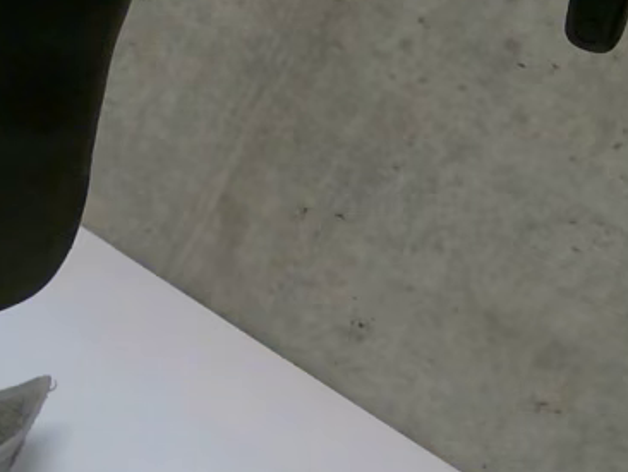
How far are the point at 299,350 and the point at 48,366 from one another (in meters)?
0.263

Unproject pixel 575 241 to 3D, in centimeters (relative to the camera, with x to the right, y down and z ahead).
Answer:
(25.3, 0.5, 63.0)

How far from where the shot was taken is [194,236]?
30.00 inches

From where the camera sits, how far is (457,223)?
666 mm

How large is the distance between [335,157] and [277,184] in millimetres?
71

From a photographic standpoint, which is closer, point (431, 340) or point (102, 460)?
point (102, 460)

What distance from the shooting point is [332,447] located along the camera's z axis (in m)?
0.639

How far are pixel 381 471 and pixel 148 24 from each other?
0.521m

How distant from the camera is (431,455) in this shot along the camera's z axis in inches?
27.54

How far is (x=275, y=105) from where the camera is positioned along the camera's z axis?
71.2cm

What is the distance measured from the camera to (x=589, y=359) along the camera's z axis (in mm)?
641

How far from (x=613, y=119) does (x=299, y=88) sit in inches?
12.33

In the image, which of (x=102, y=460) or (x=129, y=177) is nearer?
(x=102, y=460)

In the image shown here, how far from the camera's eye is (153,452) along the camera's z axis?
531 millimetres

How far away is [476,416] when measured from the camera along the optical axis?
68.6 centimetres

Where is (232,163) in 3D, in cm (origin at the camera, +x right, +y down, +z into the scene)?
(-8.5, -7.7, 73.6)

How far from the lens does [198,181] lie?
75.2 cm

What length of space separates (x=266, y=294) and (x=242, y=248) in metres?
0.056

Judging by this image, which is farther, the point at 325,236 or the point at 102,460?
the point at 325,236

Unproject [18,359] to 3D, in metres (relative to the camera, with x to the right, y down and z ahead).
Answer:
(-0.225, 0.095, 0.552)

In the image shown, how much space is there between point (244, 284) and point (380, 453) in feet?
0.754
